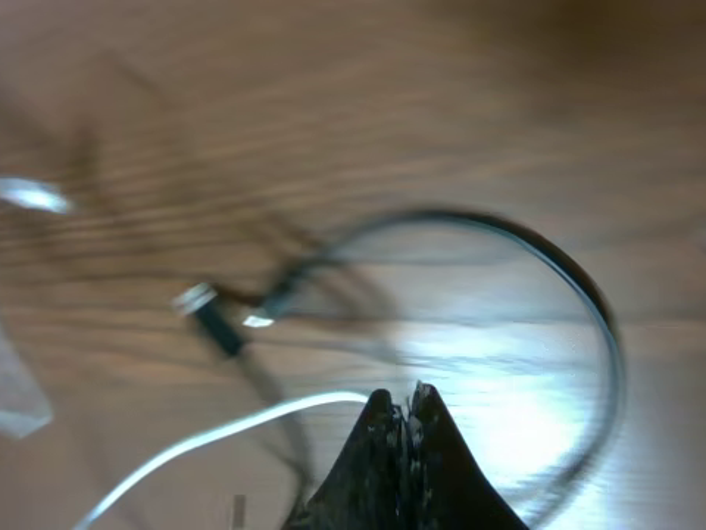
- how far apart the point at column 291, row 371 and the point at column 556, row 340
A. 4.7 inches
B. 8.3 inches
- A
- Distance of the point at column 500, row 117 from the lens?
A. 3.4 inches
B. 6.4 inches
C. 1.0 inches
D. 1.8 inches
- B
- The point at column 127, row 178 from the point at column 439, row 248, distance?
A. 5.9 inches
B. 3.1 inches
C. 21.3 inches
D. 11.3 inches
- A
